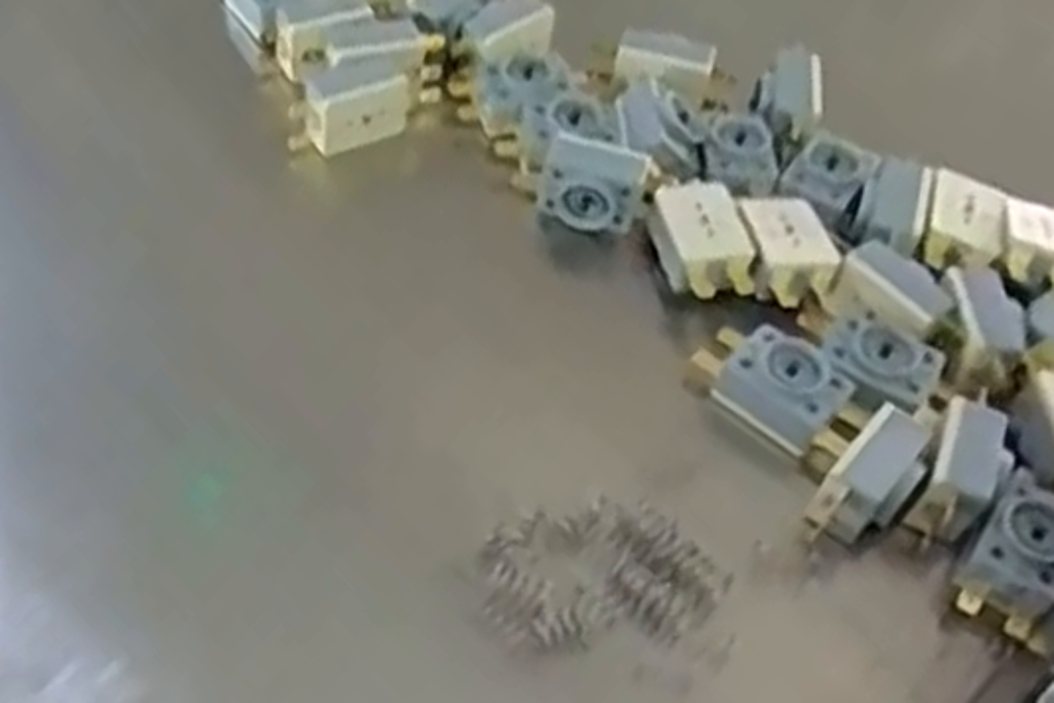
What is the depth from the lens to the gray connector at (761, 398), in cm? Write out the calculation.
Edge pixels: (701, 348), (840, 453)
Actual size across the view ~ 5.8 cm
Size in pixels = sqrt((840 - 701)**2 + (453 - 348)**2) = 174 px
Focal length ~ 1240 px
Distance = focal length * actual size / size in pixels = 1240 * 5.8 / 174 = 41.3 cm
